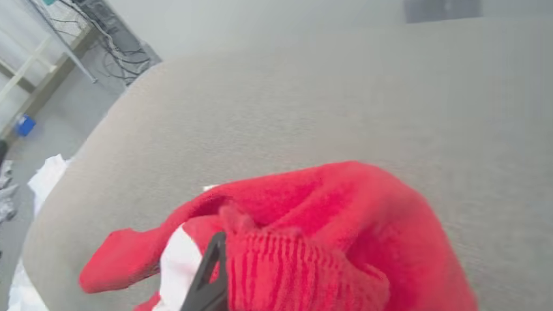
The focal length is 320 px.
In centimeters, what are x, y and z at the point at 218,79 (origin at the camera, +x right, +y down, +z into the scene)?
(-8.8, -11.2, 50.0)

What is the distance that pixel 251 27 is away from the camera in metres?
0.883

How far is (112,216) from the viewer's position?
1.337 feet

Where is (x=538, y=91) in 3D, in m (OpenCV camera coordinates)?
(0.190, -0.045, 0.265)

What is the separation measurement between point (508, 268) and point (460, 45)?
8.60 inches

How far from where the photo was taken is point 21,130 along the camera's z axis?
6.643 ft

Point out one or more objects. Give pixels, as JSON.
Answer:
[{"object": "garment", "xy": [337, 263]}]

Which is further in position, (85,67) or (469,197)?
(85,67)

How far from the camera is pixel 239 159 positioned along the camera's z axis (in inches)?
14.07

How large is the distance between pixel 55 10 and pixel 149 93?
2.006m

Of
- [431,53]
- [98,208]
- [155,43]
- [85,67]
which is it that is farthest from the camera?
[85,67]

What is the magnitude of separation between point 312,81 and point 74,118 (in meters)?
1.822

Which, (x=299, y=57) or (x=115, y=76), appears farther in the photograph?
(x=115, y=76)

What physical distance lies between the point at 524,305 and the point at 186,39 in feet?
3.503

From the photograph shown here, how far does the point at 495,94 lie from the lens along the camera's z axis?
27.8 centimetres

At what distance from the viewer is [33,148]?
71.49 inches

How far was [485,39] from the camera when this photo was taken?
32.7 cm

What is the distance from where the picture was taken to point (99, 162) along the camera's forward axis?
1.714 ft
